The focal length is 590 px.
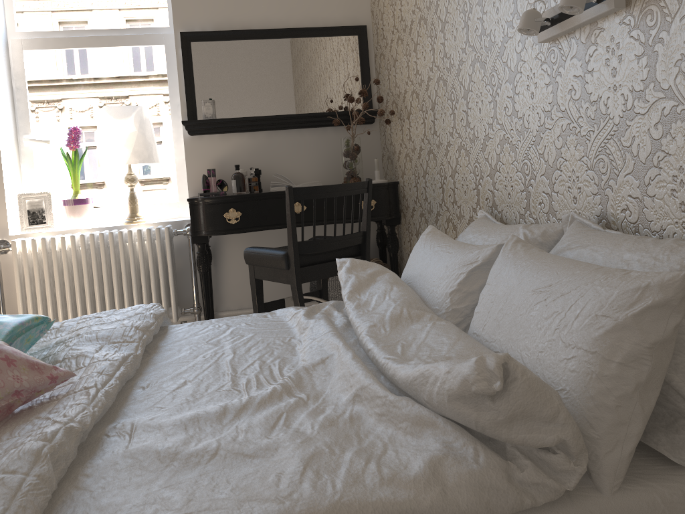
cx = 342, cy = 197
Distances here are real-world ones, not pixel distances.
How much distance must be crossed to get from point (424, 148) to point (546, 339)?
1760 mm

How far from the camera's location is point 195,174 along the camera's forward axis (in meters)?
3.32

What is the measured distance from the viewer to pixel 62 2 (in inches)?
135

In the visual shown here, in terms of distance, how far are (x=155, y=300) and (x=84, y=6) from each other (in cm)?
177

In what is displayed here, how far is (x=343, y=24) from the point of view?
11.3 feet

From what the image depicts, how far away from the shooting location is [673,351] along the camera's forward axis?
85 centimetres

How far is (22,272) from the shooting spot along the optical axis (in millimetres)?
3073

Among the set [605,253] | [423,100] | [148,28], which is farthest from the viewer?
[148,28]

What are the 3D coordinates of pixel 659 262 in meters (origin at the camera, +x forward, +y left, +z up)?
(0.99, -0.53, -0.11)

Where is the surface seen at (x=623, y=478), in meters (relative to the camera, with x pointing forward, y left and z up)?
(0.82, -0.39, -0.39)

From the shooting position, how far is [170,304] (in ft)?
10.9

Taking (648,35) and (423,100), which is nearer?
(648,35)

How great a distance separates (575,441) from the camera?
2.56ft

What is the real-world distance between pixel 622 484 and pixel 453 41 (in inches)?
67.0

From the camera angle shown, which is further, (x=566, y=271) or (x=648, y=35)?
(x=648, y=35)

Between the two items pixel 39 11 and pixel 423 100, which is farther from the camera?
pixel 39 11

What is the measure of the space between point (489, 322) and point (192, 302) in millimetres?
2469

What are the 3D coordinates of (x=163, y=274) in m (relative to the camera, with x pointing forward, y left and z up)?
(3.15, 0.95, -0.41)

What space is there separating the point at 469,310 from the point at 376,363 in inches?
13.6

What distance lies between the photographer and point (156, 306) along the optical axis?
177 cm

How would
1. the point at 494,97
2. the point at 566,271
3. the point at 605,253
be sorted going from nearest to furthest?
the point at 566,271 → the point at 605,253 → the point at 494,97

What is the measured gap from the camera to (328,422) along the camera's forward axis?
0.97 metres

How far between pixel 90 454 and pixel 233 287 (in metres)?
2.46
